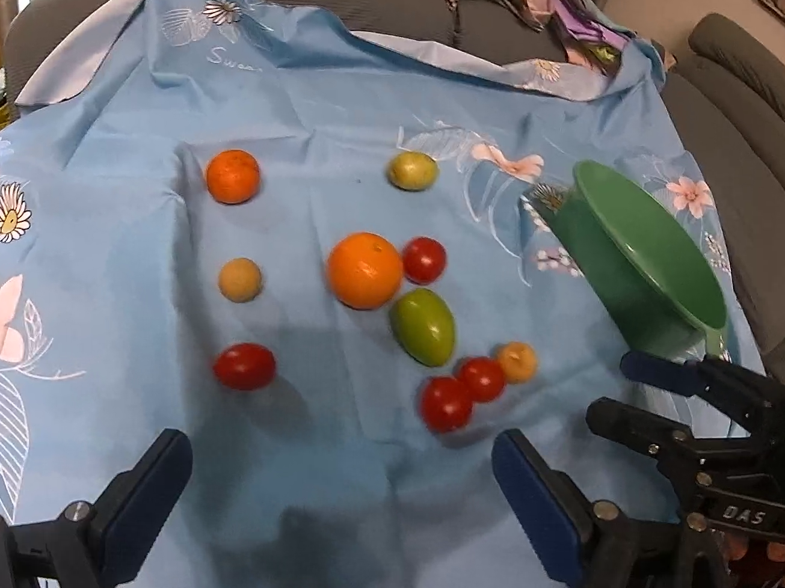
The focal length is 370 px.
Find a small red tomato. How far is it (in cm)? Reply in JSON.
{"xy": [248, 365], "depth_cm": 17.5}
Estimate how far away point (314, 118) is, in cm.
32.2
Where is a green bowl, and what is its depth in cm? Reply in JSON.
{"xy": [652, 319], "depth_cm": 20.2}
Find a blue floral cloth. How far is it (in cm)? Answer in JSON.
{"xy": [341, 558], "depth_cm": 12.6}
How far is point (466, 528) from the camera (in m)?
0.143
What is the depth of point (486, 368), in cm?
19.5
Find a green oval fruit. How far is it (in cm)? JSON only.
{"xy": [421, 319], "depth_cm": 20.0}
